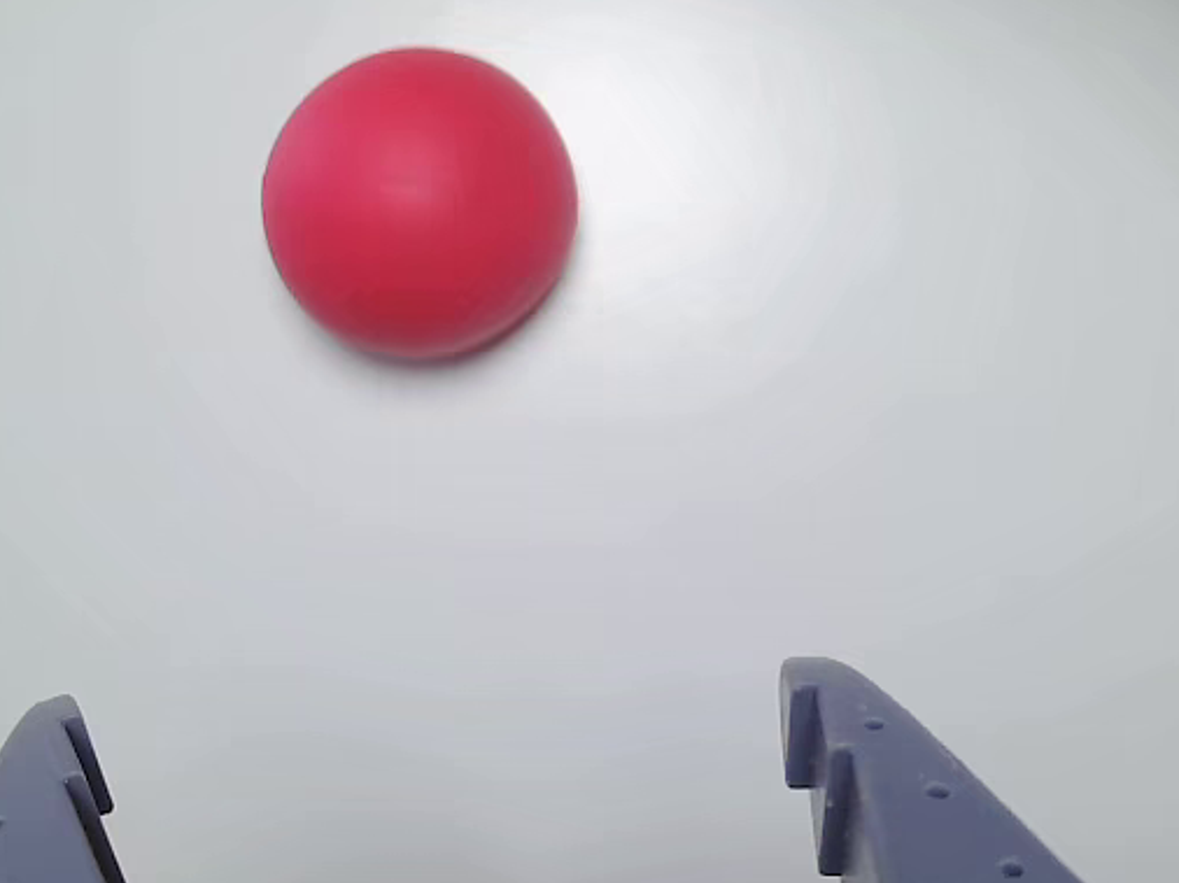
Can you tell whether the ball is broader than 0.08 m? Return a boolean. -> false
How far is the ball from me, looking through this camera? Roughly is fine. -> 0.21 m from the camera.
